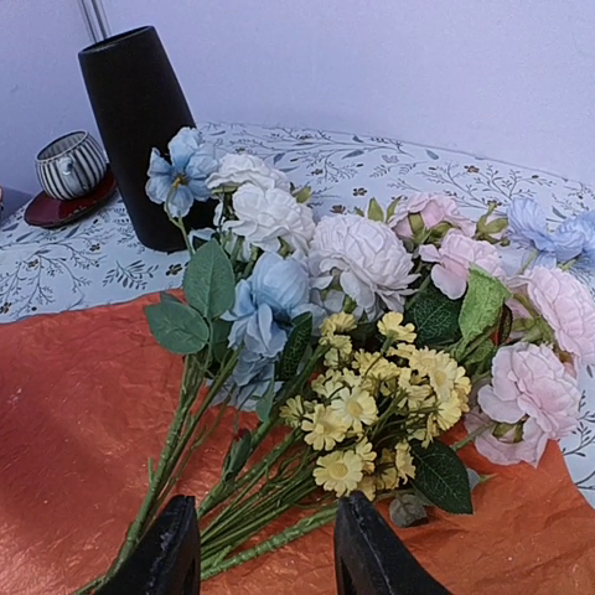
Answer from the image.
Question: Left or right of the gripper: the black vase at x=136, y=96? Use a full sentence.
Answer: To bring the tool in line with the black vase at x=136, y=96, nudge it left.

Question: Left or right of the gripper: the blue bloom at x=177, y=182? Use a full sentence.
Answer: To bring the tool in line with the blue bloom at x=177, y=182, nudge it left.

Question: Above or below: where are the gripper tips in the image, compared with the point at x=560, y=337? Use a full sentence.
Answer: In the image, the gripper tips are below the point at x=560, y=337.

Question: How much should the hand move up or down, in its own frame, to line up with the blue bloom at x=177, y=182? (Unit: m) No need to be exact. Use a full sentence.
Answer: The gripper's vertical error to the blue bloom at x=177, y=182, expressed in its own frame, is 0.03 metres up.

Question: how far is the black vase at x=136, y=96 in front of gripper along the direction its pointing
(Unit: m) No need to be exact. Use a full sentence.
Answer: Along where the gripper points, the separation between its tips and the black vase at x=136, y=96 is 0.29 metres.

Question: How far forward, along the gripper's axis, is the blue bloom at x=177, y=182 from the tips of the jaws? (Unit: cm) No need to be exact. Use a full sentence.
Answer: The axial distance from the jaws to the blue bloom at x=177, y=182 is 29 centimetres.

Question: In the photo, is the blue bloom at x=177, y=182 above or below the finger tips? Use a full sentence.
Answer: In the photo, the blue bloom at x=177, y=182 is above the finger tips.

